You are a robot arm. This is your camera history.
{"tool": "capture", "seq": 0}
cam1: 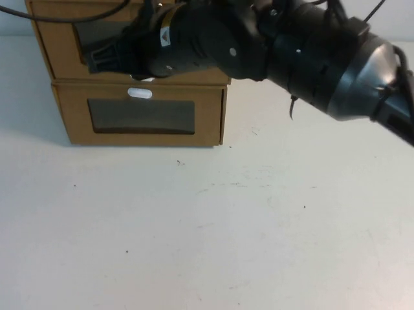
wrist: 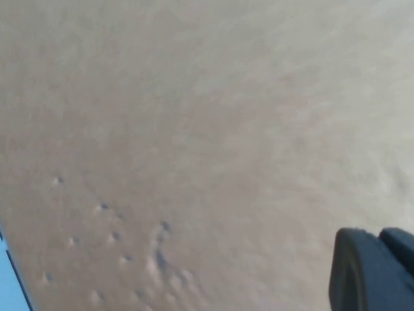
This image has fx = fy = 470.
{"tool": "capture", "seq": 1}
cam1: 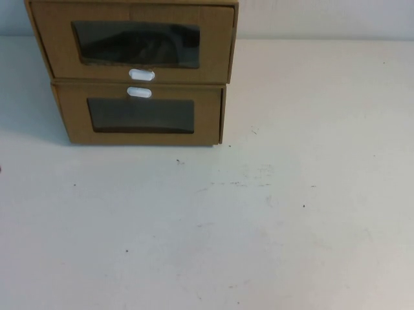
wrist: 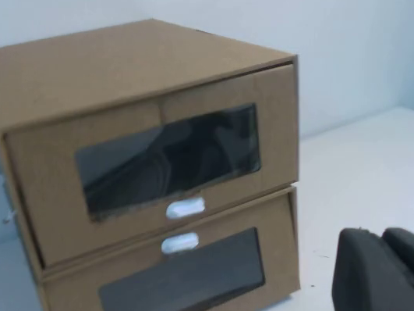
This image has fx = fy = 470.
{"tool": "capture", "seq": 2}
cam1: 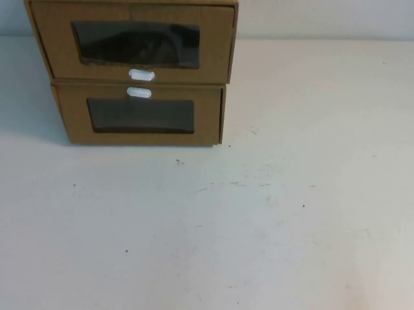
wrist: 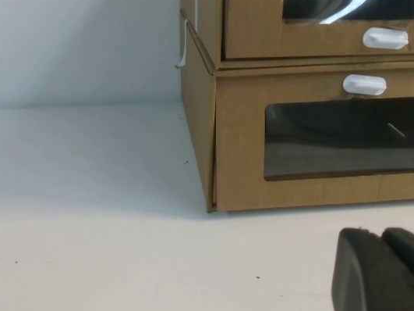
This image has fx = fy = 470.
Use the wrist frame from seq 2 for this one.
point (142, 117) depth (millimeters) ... 698
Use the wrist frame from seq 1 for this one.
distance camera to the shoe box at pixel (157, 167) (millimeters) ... 418
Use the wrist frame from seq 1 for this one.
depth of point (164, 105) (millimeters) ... 393
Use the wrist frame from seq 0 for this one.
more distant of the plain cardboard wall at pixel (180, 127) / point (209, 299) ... plain cardboard wall at pixel (180, 127)
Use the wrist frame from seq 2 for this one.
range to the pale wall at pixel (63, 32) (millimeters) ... 692
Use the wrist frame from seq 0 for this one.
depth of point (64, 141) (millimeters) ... 173
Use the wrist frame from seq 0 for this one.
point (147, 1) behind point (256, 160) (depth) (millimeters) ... 30
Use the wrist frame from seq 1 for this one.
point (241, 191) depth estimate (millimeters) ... 468
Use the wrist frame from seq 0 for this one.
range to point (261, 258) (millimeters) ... 166
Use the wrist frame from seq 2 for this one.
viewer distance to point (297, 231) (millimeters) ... 441
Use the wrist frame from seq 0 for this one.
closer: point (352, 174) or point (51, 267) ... point (51, 267)
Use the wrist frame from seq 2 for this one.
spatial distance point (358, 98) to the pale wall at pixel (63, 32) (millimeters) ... 449
